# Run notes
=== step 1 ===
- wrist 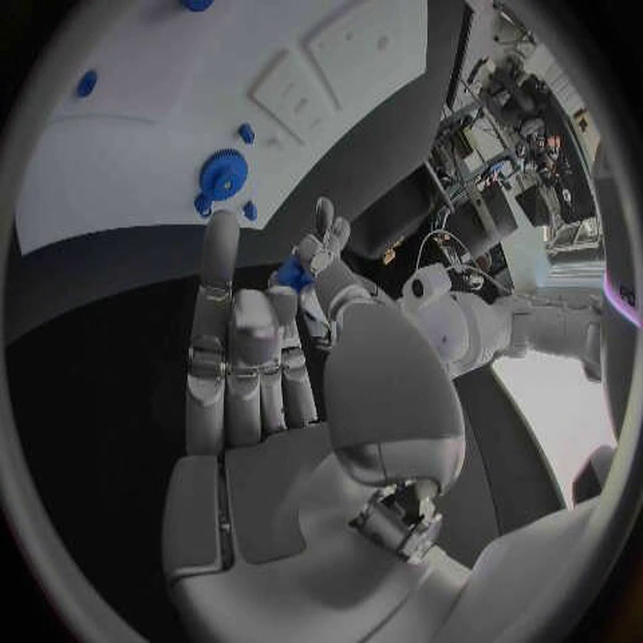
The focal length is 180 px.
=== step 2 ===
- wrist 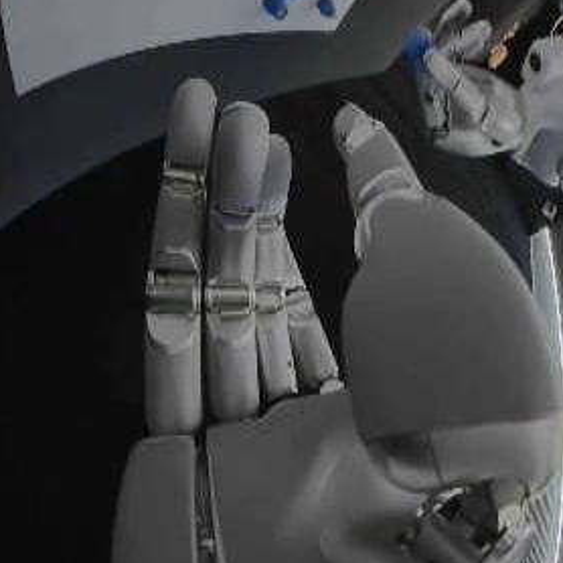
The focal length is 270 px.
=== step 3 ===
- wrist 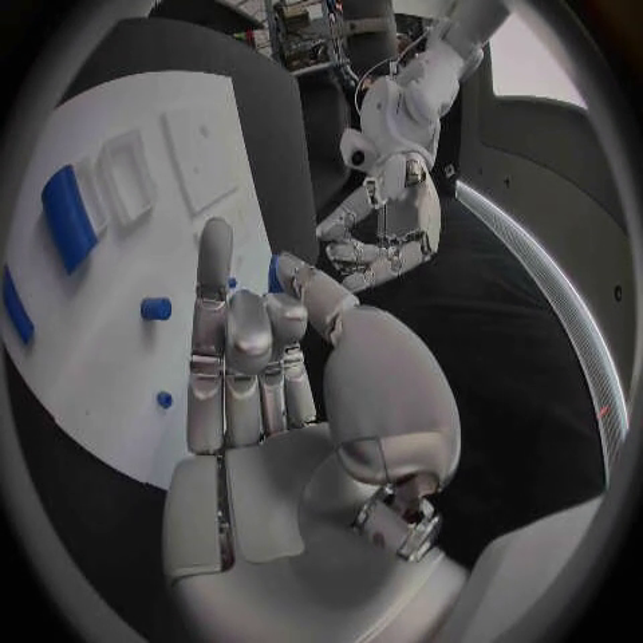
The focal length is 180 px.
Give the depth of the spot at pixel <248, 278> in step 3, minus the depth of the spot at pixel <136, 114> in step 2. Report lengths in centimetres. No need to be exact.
6 cm
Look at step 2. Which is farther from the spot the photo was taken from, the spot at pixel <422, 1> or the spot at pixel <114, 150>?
the spot at pixel <422, 1>
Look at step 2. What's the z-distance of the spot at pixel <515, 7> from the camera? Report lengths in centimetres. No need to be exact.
approximately 61 cm
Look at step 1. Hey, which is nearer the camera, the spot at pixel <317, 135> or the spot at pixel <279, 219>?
the spot at pixel <317, 135>
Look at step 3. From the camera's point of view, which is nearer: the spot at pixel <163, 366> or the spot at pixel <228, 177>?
the spot at pixel <163, 366>
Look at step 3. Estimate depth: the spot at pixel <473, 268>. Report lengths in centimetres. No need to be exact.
approximately 106 cm
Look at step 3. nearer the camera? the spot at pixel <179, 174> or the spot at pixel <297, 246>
the spot at pixel <179, 174>
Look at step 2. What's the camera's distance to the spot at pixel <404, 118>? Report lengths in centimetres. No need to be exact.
approximately 124 cm
